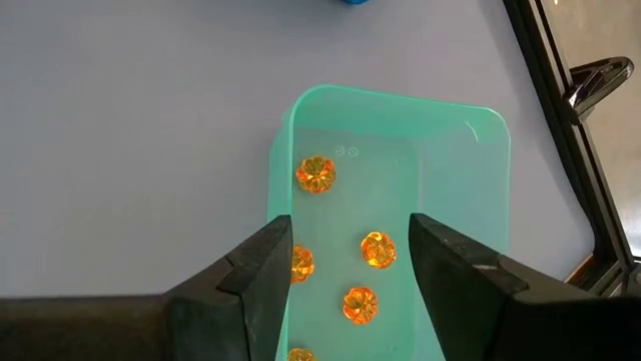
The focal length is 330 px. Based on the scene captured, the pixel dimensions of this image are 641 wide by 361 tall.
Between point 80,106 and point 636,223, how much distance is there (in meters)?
0.46

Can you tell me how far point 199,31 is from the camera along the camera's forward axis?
7.10 inches

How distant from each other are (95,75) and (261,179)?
0.10m

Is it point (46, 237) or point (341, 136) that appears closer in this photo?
point (46, 237)

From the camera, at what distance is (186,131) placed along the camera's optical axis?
0.18m

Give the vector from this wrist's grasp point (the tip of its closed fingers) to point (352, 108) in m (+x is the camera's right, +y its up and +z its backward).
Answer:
(0.006, 0.056, -0.060)

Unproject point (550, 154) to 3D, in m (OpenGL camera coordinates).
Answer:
(0.202, 0.022, -0.281)

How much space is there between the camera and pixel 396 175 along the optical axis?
0.22 m

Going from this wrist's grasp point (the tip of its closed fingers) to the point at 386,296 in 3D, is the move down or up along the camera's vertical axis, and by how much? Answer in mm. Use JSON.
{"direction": "down", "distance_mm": 59}

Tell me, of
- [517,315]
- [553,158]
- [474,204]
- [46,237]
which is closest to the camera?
[517,315]

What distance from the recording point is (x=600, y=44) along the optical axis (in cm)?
30.0

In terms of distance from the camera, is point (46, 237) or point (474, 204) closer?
point (46, 237)

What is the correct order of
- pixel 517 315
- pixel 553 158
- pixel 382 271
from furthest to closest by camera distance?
pixel 553 158, pixel 382 271, pixel 517 315

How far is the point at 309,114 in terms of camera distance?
181 millimetres

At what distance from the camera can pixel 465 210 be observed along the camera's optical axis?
200 millimetres

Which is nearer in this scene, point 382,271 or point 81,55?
point 81,55

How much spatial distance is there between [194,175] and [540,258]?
28.1cm

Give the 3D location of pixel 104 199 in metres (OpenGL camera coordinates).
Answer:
(-0.108, -0.009, -0.163)

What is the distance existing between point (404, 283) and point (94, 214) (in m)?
0.19

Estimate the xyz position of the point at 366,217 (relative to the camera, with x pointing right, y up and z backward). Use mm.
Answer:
(30, -24, -213)

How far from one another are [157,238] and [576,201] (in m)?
0.34

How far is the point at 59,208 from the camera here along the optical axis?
0.511ft

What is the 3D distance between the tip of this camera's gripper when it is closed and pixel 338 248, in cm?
10.0

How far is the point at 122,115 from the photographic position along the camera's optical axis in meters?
0.17

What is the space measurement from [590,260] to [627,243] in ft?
0.12

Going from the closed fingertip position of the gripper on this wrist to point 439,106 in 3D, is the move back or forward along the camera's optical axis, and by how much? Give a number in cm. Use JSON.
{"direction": "forward", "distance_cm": 5.8}

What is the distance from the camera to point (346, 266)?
207mm
